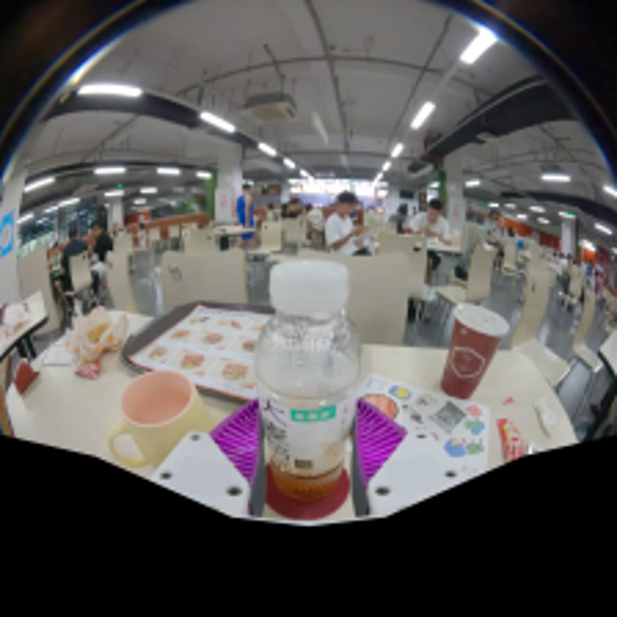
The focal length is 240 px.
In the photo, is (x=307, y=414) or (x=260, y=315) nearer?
(x=307, y=414)

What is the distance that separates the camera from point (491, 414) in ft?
0.797

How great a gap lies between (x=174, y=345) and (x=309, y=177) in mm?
8135

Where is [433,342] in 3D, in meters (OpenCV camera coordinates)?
(1.098, 0.310, 1.903)

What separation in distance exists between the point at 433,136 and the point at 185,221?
7.631 m

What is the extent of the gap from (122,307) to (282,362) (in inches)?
61.19

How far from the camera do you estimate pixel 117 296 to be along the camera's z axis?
114.0 cm

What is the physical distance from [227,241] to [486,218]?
695.1 cm

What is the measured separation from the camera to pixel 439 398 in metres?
0.296

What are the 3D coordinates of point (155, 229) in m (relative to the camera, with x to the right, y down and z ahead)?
(-4.172, -2.114, 5.327)

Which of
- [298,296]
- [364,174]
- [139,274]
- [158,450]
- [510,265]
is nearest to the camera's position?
[298,296]

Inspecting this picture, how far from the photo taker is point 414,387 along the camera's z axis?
32.5cm

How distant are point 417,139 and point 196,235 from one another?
620.0 cm

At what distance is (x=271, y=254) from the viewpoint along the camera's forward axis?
305.1 centimetres

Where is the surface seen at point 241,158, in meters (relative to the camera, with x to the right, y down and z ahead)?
(-2.089, -4.593, 6.161)

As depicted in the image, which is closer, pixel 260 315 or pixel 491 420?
pixel 491 420

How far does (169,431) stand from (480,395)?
407mm

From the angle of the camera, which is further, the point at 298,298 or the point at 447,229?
the point at 447,229

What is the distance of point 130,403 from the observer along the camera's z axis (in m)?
0.178

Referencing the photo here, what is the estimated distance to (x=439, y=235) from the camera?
7.240 ft

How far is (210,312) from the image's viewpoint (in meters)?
0.555

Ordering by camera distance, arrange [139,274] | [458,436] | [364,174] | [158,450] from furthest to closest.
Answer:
[364,174], [139,274], [458,436], [158,450]

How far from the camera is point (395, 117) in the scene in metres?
3.880
